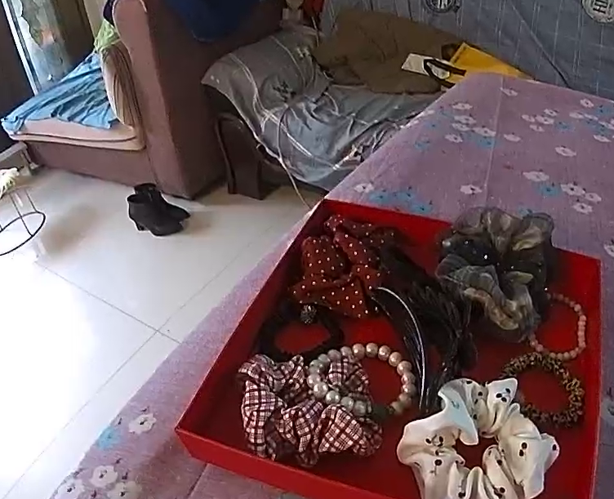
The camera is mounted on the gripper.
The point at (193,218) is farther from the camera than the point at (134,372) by 0.58m.
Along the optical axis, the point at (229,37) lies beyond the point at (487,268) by 1.49m.
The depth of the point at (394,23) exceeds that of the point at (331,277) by 1.38m.
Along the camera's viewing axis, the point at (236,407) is 0.31m out.
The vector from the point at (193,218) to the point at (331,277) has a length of 1.70m.
